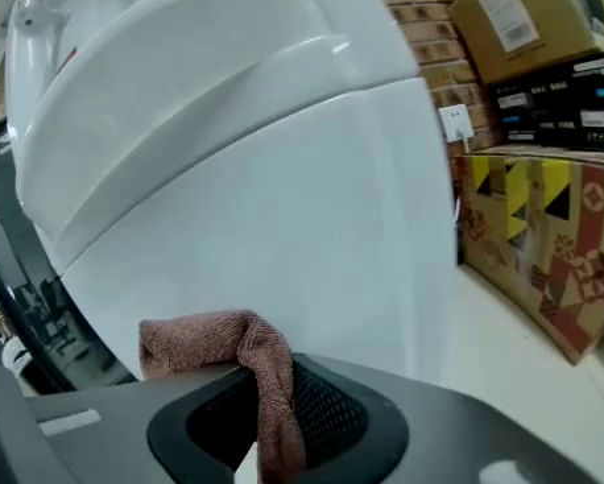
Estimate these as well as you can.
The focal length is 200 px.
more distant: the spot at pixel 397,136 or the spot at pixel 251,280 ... The spot at pixel 251,280
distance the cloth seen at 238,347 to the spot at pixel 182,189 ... 3.0 inches
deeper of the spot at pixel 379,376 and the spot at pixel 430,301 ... The spot at pixel 430,301
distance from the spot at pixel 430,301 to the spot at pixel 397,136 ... 3.2 inches
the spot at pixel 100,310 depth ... 4.2 inches
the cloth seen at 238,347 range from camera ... 3.3 inches
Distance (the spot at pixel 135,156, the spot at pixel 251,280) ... 3.2 inches
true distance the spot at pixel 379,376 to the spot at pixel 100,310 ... 7.7 inches
